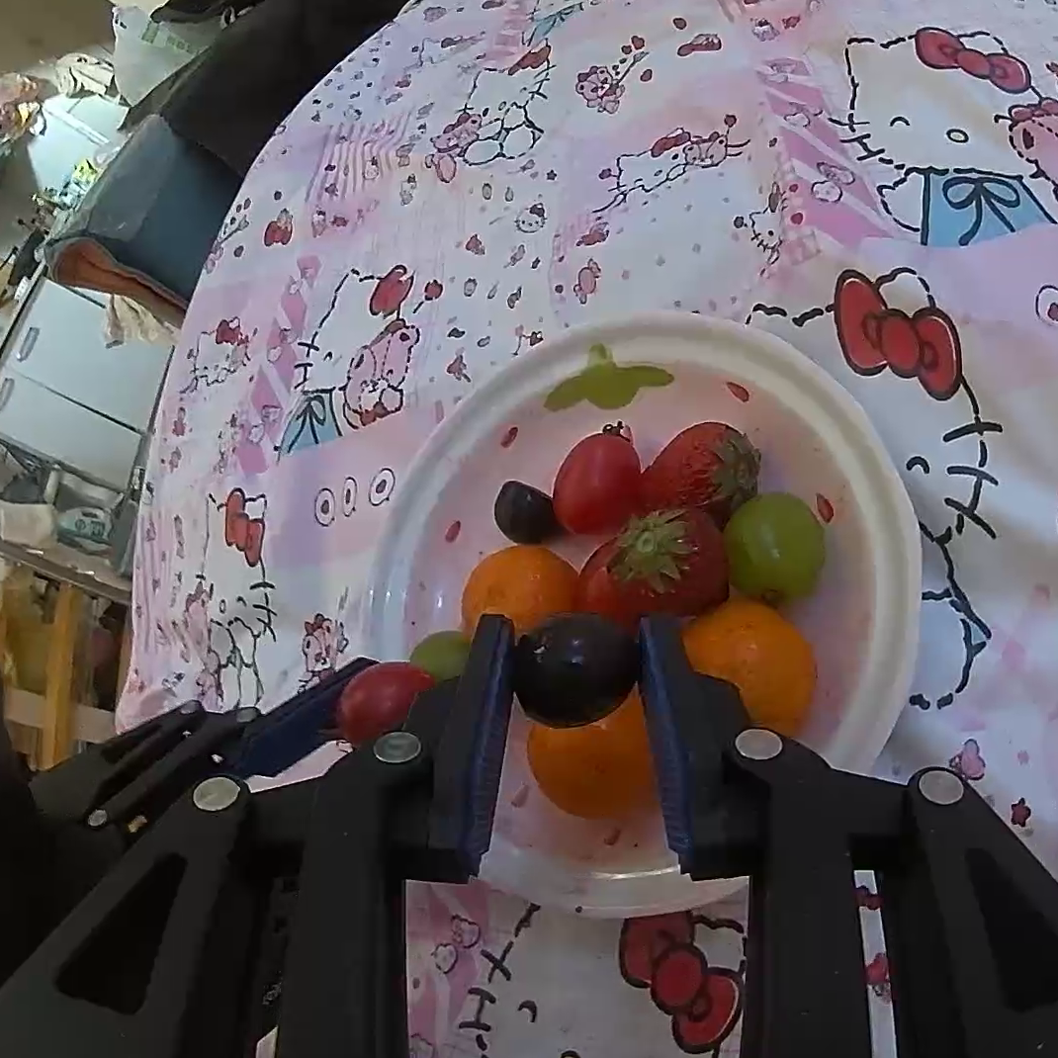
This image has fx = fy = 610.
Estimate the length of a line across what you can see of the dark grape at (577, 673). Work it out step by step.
Actual size ≈ 2.3 cm
Edges: (577, 613), (577, 727)
Size in the image = 727 − 613 = 114 px
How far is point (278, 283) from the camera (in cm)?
37.9
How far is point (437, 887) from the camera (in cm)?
18.9
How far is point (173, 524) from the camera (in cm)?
35.0
